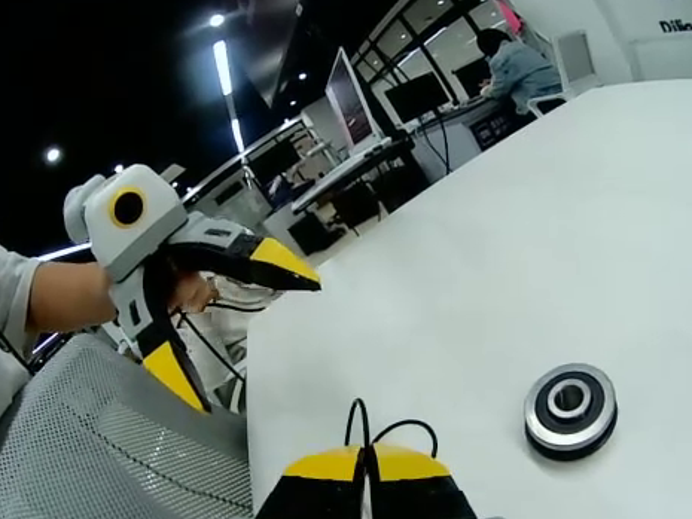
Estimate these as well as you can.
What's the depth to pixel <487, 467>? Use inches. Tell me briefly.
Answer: 4.3 inches.
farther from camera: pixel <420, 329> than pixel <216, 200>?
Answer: no
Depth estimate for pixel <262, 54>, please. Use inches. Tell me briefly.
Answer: Depth: 27.4 inches.
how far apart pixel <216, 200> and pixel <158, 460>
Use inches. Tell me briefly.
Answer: roughly 207.3 inches
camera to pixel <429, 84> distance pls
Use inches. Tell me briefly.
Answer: Estimated at 94.0 inches.
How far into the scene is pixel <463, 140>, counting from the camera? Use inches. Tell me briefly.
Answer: Depth: 74.1 inches.
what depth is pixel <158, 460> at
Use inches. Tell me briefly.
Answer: 7.0 inches or so.
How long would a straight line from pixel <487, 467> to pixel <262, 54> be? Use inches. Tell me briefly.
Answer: My estimate is 36.3 inches.
